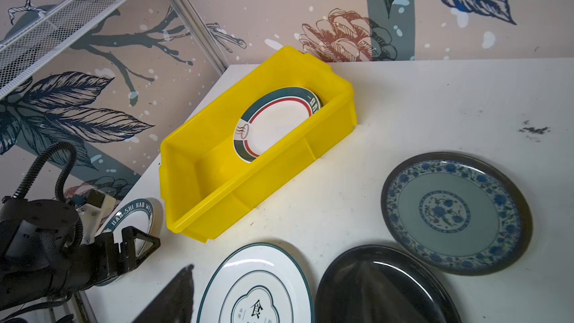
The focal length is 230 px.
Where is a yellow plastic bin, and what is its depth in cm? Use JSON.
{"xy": [204, 167], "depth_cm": 55.3}
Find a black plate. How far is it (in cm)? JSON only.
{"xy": [383, 303], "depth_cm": 7.5}
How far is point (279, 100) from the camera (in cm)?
52.6
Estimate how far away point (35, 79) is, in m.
0.51
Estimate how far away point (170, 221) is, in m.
0.36
